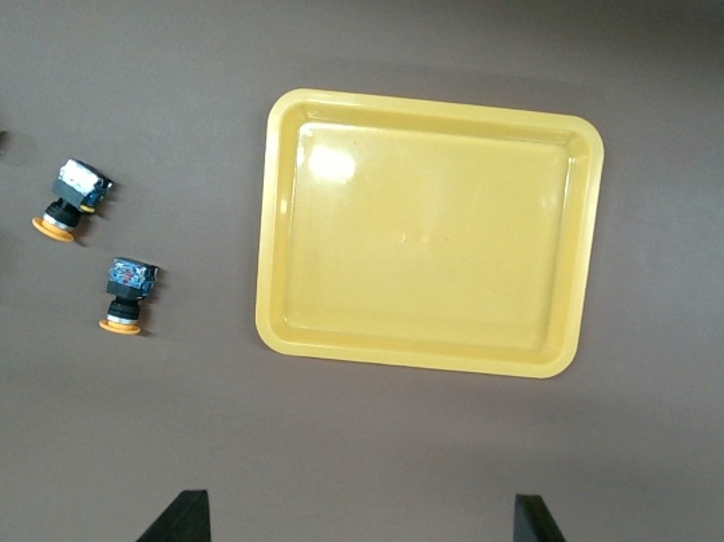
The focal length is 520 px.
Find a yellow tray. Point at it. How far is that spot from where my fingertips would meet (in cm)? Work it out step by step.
Where the fingertips would meet: pixel (366, 503), depth: about 16.4 cm
Yellow tray: pixel (424, 234), depth: about 55.0 cm
Ahead = object depth - fingertip depth = 55.0 - 16.4 = 38.6 cm
Right of the fingertips: about 3.6 cm
Down from the fingertips: about -14.5 cm
Straight-line distance = sqrt(ahead^2 + right^2 + down^2) = sqrt(38.6^2 + 3.6^2 + (-14.5)^2) = 41.4 cm
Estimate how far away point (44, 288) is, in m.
0.559
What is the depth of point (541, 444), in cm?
58.1
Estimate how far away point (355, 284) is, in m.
0.557
